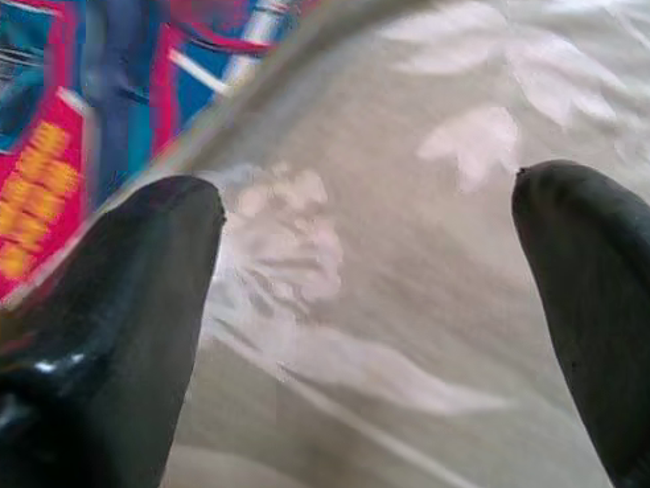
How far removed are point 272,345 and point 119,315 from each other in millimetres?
84

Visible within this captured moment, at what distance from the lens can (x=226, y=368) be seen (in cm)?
14.2

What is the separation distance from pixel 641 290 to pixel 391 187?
94 mm

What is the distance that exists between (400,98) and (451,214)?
0.125 feet

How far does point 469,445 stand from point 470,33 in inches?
4.75

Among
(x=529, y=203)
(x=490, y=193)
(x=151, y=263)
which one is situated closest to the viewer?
(x=151, y=263)

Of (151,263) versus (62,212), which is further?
(62,212)

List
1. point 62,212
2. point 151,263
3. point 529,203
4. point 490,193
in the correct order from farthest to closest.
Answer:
point 490,193 > point 62,212 > point 529,203 > point 151,263

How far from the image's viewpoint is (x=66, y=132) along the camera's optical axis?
0.430 ft

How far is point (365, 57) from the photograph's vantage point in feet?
0.518

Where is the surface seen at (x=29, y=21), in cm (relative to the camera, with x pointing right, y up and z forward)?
(-7.4, 5.6, 13.7)

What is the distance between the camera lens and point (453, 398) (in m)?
0.140

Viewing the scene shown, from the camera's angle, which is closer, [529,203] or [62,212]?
[529,203]

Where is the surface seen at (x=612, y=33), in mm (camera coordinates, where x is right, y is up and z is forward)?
(92, 68, 163)

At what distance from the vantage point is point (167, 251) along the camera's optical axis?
71mm

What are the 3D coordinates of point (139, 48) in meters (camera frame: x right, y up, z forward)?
(-0.047, 0.049, 0.136)

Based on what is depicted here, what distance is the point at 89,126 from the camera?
13.2cm

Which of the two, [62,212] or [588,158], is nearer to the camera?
[62,212]

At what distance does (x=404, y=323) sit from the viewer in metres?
0.143

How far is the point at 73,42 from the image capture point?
13.6cm

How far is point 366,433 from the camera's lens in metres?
0.139

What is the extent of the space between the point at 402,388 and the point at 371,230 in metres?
0.043

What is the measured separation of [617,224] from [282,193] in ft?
0.311
